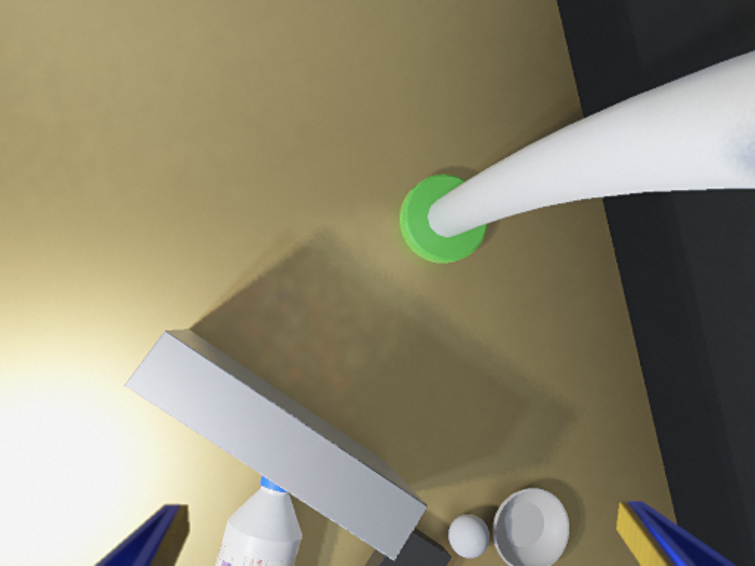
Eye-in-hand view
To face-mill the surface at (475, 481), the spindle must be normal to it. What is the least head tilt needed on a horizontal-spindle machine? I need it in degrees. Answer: 90°
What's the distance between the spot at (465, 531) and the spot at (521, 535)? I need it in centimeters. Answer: 8.1 centimetres
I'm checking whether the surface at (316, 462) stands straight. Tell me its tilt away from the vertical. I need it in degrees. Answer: 90°
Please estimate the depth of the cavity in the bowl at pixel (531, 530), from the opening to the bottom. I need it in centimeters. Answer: 1.8 centimetres
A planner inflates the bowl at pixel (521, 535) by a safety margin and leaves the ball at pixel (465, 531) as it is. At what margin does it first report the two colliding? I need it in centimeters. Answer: 0.5 centimetres
